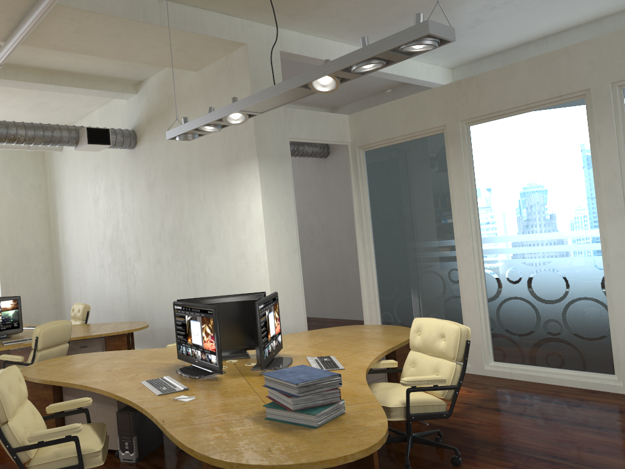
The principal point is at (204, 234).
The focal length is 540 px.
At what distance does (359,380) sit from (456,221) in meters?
3.51

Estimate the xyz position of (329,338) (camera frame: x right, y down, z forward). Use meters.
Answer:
(1.24, 1.02, 5.35)

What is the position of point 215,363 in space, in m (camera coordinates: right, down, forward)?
(0.08, 0.97, 4.07)

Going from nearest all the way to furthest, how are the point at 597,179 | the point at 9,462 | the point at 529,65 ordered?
the point at 9,462
the point at 597,179
the point at 529,65

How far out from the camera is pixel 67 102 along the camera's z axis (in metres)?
9.26

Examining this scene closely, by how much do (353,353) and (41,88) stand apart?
5894 mm

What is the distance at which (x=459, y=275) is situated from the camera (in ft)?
21.0

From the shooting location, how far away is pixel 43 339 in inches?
246

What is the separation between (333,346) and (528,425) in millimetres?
1707

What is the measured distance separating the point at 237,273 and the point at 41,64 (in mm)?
3895

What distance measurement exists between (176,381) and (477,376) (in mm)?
4018

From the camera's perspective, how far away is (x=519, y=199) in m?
5.88

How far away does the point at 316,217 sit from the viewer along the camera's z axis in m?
11.9

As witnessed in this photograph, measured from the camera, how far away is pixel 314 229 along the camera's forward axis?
12.0 meters

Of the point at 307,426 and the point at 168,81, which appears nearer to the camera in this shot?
the point at 307,426

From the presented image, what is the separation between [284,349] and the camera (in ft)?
16.3

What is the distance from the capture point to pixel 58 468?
3.41 metres

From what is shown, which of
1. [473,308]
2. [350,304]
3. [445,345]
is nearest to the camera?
[445,345]

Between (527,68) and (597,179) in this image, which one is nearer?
(597,179)

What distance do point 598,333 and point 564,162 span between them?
5.69 feet

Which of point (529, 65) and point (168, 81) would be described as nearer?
point (529, 65)

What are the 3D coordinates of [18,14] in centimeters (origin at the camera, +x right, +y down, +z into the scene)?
(-180, -212, 524)

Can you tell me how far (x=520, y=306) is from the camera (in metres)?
5.93
